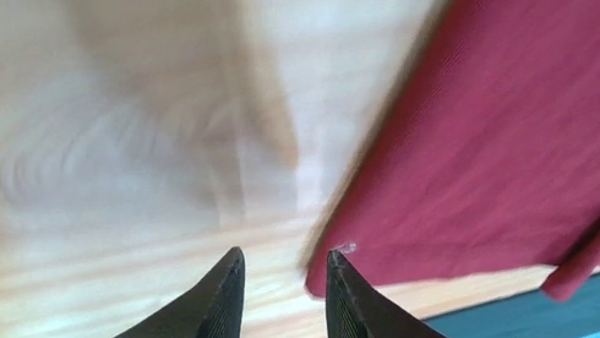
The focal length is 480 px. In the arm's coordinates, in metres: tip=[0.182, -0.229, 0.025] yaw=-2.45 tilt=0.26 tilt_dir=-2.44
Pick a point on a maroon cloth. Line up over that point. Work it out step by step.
Maroon cloth: pixel (519, 152)
Going straight down, the gripper lands at: (269, 215)
Offset right in the image: about 0.090 m
Offset up in the image: about 0.010 m
Image right, in the arm's axes = (cos(yaw), sin(yaw)) = (cos(-2.45), sin(-2.45)) = (-0.770, -0.638)
Image up, in the arm's axes = (-sin(yaw), cos(yaw)) = (0.638, -0.770)
Move = offset right * image right + offset up * image up = 0.090 * (-0.770, -0.638) + 0.010 * (0.638, -0.770) = (-0.063, -0.065) m
Target = tip + move = (0.182, -0.229) + (-0.063, -0.065) = (0.119, -0.294) m
Length of the move = sqrt((-0.063)^2 + (-0.065)^2) = 0.091 m
Lined up before the move (within 0.02 m)? 0.091 >= 0.02, so no
